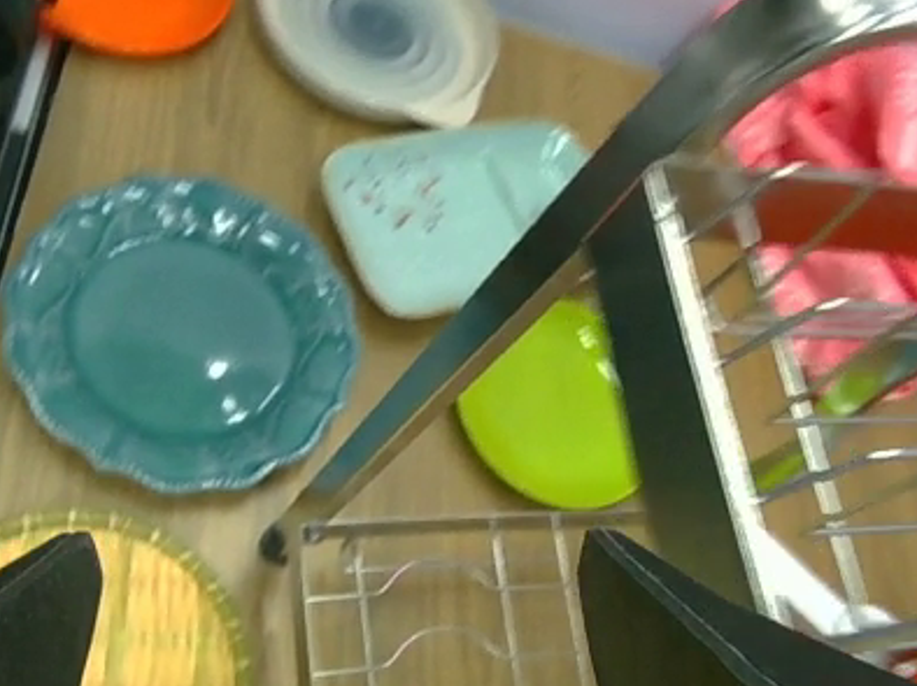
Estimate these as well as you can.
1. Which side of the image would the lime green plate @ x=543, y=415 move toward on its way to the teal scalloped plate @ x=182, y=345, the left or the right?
Left
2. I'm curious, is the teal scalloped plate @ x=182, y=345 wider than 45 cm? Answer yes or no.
No
